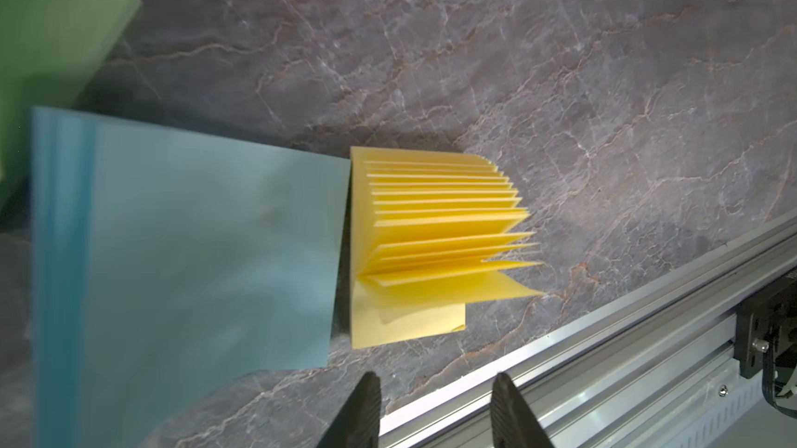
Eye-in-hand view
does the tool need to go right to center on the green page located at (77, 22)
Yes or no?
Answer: No
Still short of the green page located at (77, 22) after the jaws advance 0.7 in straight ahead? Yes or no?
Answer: Yes
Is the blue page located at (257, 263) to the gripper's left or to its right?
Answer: left
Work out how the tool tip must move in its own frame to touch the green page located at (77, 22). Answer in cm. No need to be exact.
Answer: left by 9; up by 9; forward by 3
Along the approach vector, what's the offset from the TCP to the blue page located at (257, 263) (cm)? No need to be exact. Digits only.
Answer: 2
